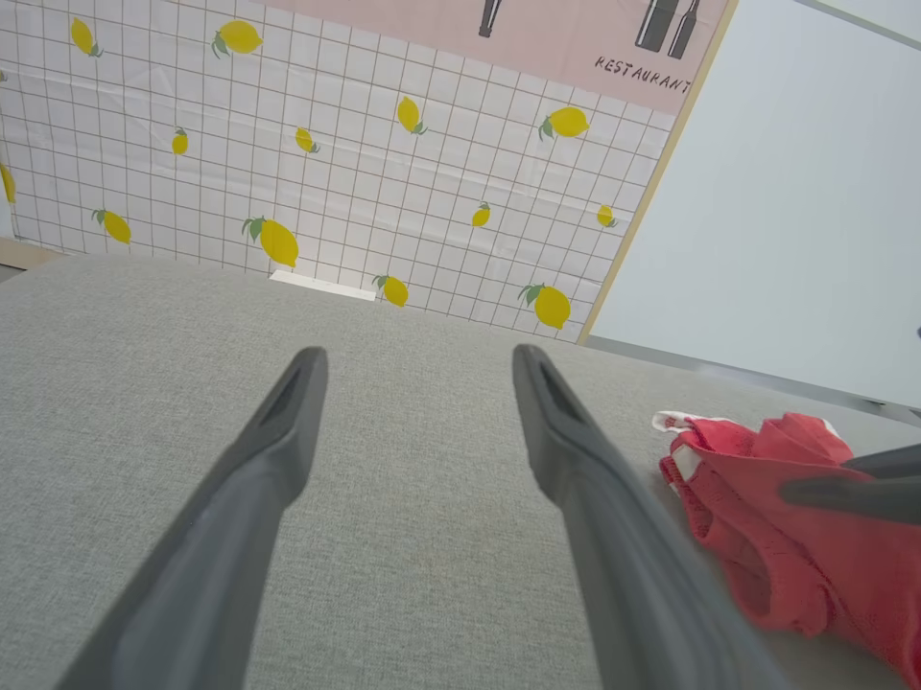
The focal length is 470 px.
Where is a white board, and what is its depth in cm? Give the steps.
Location: (838, 175)
Opposite edges: (764, 373), (897, 43)
Apparent size = sqrt((897 - 764)**2 + (373 - 43)**2) = 356 px
True size ~ 74.7 cm
Depth = focal length * true size / apparent size = 470 * 74.7 / 356 = 98.6 cm
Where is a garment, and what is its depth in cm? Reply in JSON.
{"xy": [809, 544], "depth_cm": 21.2}
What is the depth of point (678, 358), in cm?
116.6
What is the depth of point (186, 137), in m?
0.866
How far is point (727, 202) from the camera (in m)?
0.981
